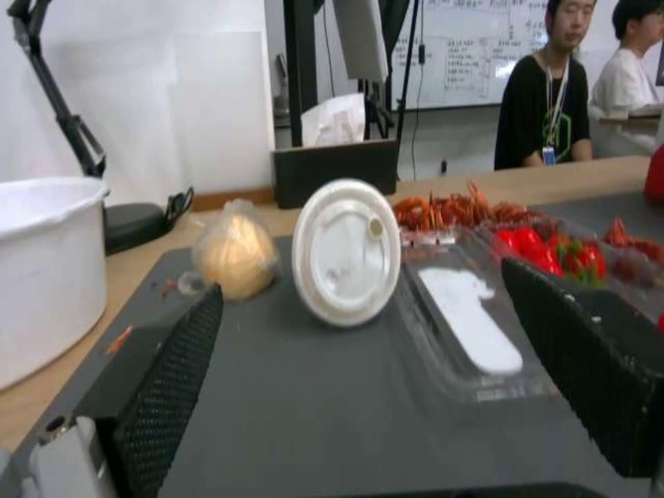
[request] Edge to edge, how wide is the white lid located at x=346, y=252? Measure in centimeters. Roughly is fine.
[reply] About 9 cm
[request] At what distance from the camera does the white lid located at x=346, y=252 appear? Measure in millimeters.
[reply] About 259 mm
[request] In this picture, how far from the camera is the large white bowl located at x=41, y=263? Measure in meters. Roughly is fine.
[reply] About 0.24 m
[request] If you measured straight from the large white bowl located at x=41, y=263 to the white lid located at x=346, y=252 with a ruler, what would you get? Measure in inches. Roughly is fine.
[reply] About 9 in
